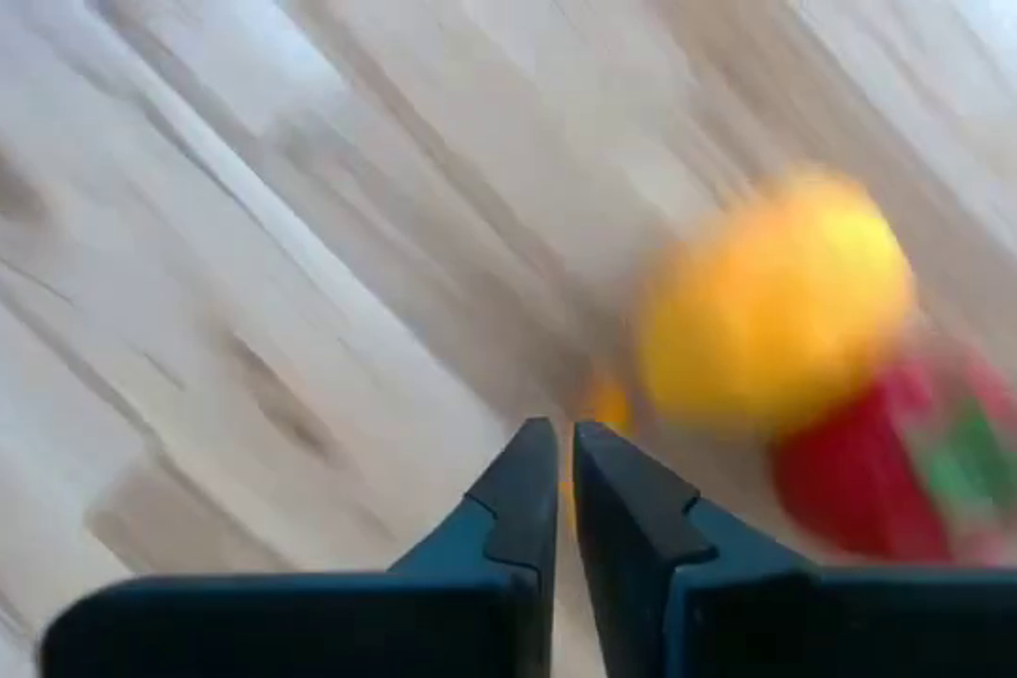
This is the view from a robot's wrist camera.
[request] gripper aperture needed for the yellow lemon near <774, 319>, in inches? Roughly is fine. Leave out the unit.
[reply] 2
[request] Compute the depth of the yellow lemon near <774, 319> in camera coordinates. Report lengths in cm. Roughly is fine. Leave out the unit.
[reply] 16
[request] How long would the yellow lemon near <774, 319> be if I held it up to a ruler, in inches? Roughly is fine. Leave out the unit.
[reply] 3
